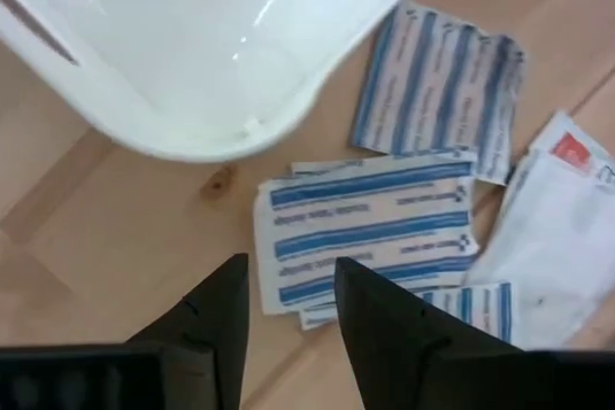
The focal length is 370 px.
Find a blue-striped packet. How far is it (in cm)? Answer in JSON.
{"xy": [368, 226], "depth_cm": 14.7}
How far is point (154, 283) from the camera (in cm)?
14.4
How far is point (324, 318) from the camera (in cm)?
14.9
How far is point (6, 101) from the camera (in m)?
0.133
